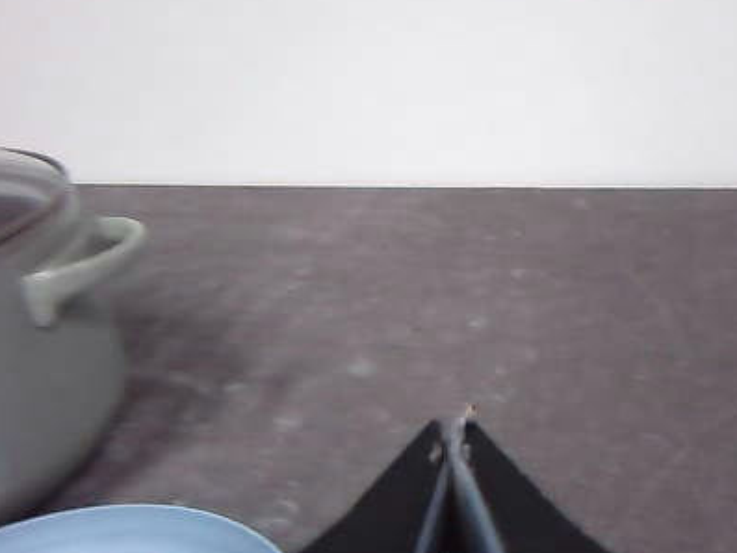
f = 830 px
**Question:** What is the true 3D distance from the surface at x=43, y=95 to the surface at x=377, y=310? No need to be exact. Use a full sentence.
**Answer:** The distance of the surface at x=43, y=95 from the surface at x=377, y=310 is about 493mm.

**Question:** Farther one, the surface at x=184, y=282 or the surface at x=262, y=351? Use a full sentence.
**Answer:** Between the surface at x=262, y=351 and the surface at x=184, y=282, the one that lies farther from the camera is the surface at x=184, y=282.

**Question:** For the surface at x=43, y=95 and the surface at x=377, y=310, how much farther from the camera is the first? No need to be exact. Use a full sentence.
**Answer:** Behind the surface at x=377, y=310, at a greater camera distance, sits the surface at x=43, y=95, by 303mm.

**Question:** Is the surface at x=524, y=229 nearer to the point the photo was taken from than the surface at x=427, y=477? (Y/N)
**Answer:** N

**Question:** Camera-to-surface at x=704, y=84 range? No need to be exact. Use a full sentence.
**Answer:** From the viewpoint of this photo, the surface at x=704, y=84 is 712mm away.

